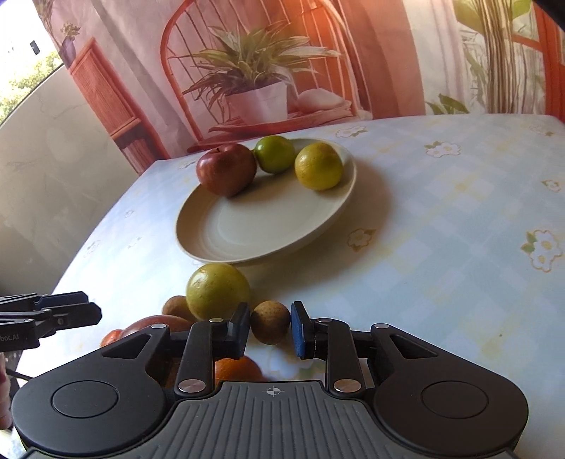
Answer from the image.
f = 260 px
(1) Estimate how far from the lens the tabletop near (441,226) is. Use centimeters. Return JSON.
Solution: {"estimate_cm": 18.3}
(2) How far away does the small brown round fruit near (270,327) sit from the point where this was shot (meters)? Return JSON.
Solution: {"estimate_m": 0.122}
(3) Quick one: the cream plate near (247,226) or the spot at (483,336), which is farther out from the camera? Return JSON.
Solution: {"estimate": "cream plate near (247,226)"}
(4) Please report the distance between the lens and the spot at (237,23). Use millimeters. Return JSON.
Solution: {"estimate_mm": 363}
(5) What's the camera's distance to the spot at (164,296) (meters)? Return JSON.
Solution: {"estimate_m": 0.257}
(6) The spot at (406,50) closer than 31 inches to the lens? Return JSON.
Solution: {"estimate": true}
